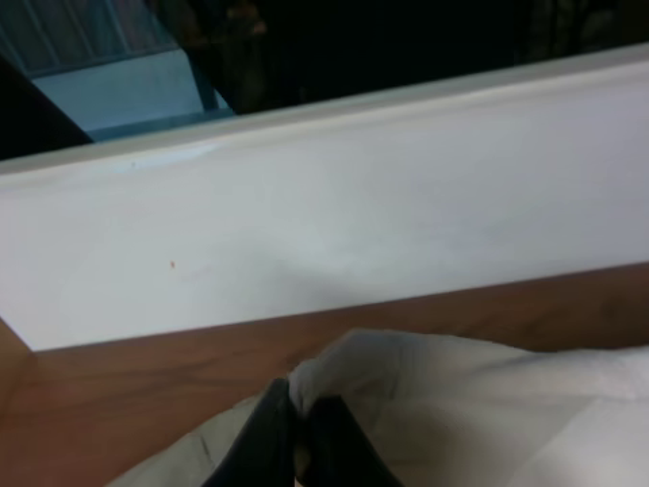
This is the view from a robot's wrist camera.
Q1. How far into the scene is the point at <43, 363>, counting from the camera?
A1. approximately 814 mm

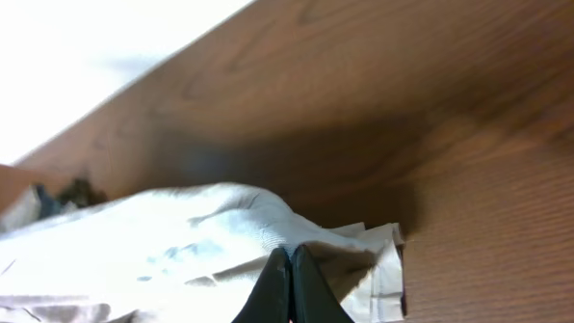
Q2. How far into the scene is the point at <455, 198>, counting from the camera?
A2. approximately 277 mm

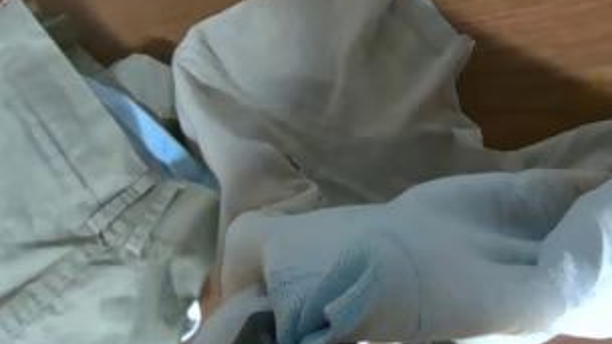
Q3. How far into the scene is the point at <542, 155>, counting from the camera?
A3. approximately 465 mm

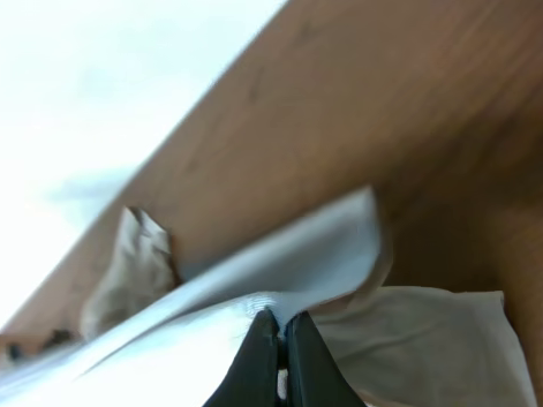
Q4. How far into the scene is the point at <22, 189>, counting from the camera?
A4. approximately 629 mm

